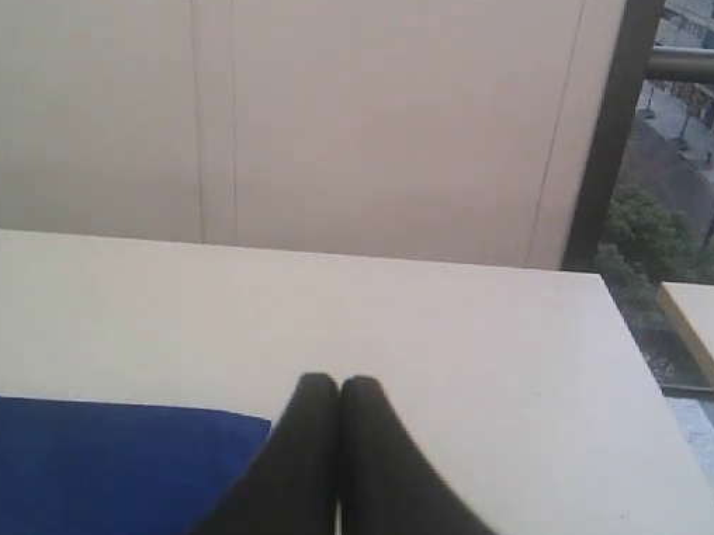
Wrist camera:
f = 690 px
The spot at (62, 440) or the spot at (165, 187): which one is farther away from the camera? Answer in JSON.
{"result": "spot at (165, 187)"}
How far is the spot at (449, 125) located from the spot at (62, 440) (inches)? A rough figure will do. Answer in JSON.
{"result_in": 26}
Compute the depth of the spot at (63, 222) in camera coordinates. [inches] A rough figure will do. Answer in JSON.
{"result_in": 40}
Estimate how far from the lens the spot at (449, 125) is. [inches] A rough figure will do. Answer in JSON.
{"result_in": 38}
